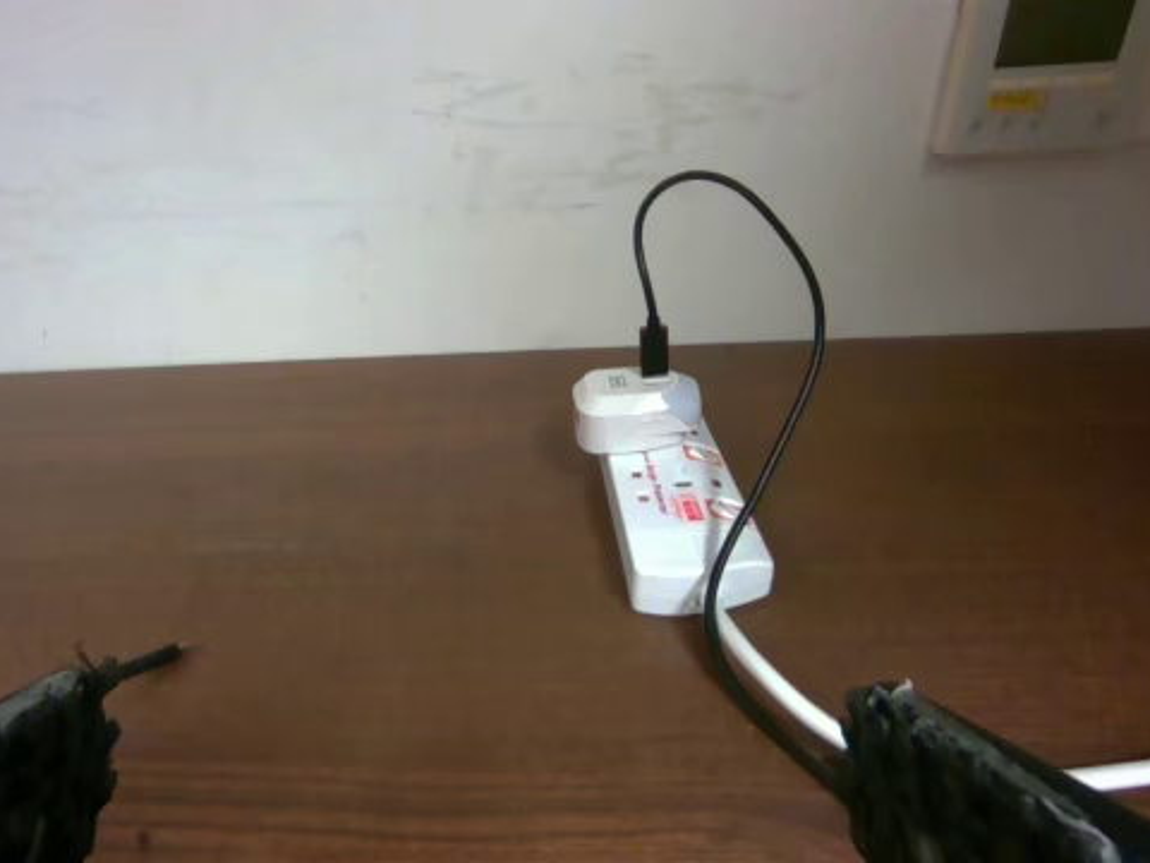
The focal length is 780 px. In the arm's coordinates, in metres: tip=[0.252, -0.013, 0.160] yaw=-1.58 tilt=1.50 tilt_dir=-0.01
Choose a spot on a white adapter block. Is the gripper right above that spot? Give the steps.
White adapter block: at (626, 399)
Spot straight below the gripper: below the image
Error right in the image ≈ 0.070 m
Error up in the image ≈ 0.318 m
Image right, in the arm's axes = (cos(yaw), sin(yaw)) = (cos(-1.58), sin(-1.58)) = (-0.009, -1.000)
Image up, in the arm's axes = (-sin(yaw), cos(yaw)) = (1.000, -0.009)
Move = error right × image right + error up × image up = 0.070 × (-0.009, -1.000) + 0.318 × (1.000, -0.009) = (0.317, -0.073) m
New position = tip + move = (0.252, -0.013) + (0.317, -0.073) = (0.569, -0.086) m
Distance to move = √(0.317² + (-0.073)²) = 0.325 m
Lined up (within 0.02 m)? 0.325 ≥ 0.02, so no
